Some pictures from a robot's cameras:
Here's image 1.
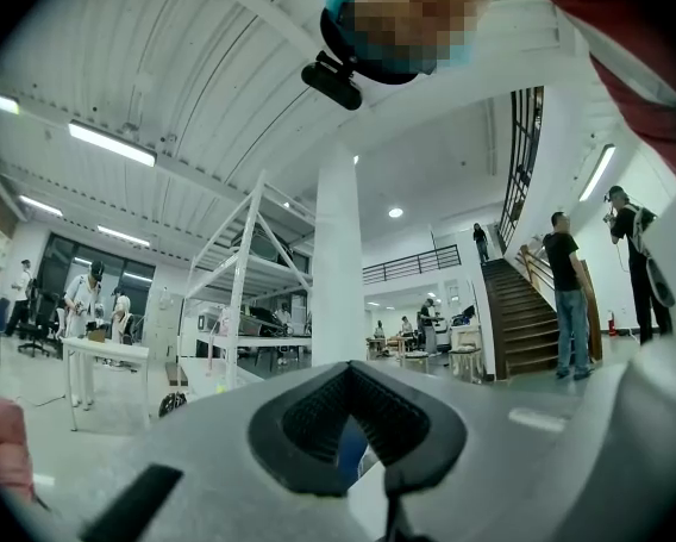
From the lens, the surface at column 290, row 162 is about 7 feet away.
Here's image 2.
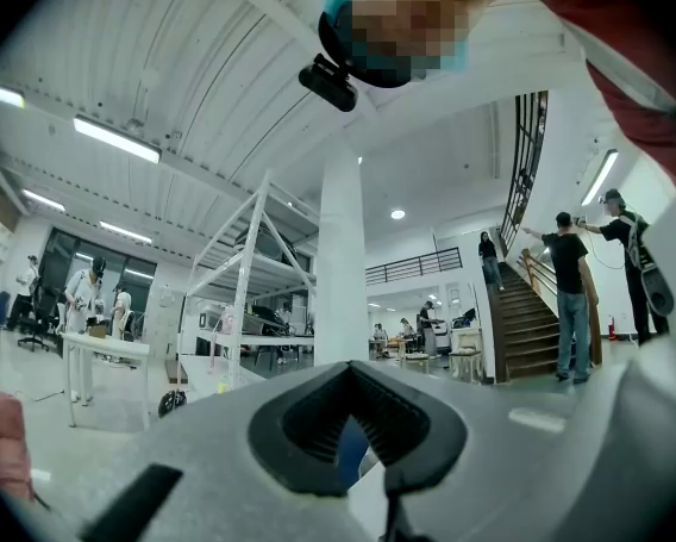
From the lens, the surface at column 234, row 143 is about 6 feet away.
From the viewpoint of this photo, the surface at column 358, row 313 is 3 feet away.
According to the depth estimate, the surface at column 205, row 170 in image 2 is 7 feet from the camera.
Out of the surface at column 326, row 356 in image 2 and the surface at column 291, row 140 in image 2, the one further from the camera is the surface at column 291, row 140 in image 2.
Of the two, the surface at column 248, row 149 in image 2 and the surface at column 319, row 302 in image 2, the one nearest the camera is the surface at column 319, row 302 in image 2.
